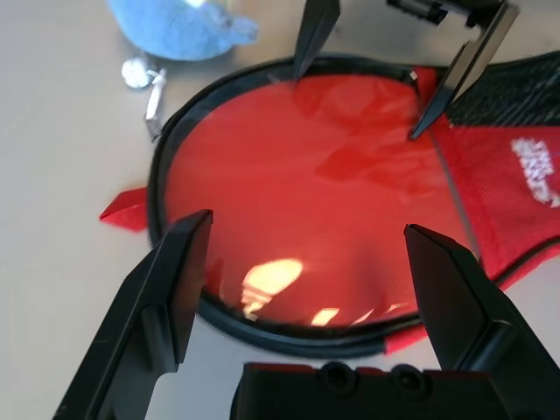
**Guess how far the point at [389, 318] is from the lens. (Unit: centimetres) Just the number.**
15.8

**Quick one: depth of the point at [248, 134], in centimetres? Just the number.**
21.8

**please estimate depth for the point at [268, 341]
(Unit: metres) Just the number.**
0.152

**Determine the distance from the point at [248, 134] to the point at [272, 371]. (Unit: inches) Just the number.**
6.9

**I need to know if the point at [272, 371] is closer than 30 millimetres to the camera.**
no

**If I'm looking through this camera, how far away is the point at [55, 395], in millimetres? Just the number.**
170

